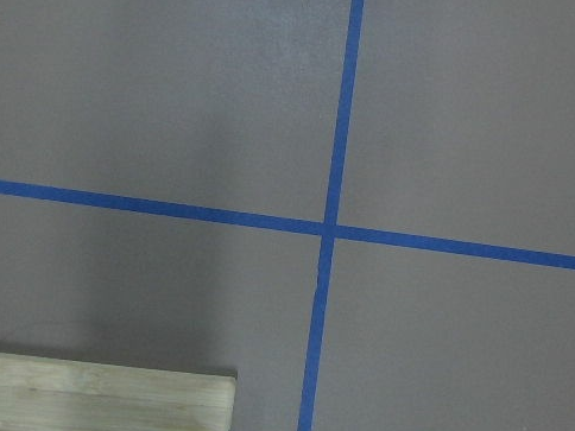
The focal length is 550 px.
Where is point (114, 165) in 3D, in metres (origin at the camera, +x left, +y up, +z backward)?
(0.131, 0.038, -0.418)

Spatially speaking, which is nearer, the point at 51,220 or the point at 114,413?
the point at 114,413

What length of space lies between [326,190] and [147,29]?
0.189m

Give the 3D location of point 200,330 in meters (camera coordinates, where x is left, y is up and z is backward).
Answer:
(0.064, -0.085, -0.410)

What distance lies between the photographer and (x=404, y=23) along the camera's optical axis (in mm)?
436

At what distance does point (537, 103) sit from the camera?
43.4cm

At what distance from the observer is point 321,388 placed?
410 millimetres

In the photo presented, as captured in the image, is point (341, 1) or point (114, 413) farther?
point (341, 1)

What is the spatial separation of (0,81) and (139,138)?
0.114 m

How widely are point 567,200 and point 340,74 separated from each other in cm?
20.6

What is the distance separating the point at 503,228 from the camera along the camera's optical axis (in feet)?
1.396

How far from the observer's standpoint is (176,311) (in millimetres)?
411

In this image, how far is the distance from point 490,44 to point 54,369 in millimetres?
411

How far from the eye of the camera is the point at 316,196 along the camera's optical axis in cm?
42.2

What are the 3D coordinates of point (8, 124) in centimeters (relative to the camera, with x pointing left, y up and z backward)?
(21.0, 6.9, -41.8)

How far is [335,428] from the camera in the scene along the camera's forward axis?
40.8 centimetres

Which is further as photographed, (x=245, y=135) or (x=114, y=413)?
(x=245, y=135)

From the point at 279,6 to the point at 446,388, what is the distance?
0.323m

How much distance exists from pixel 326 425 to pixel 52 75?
335 mm

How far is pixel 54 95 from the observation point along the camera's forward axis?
1.382 ft

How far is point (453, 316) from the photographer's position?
41.8 centimetres
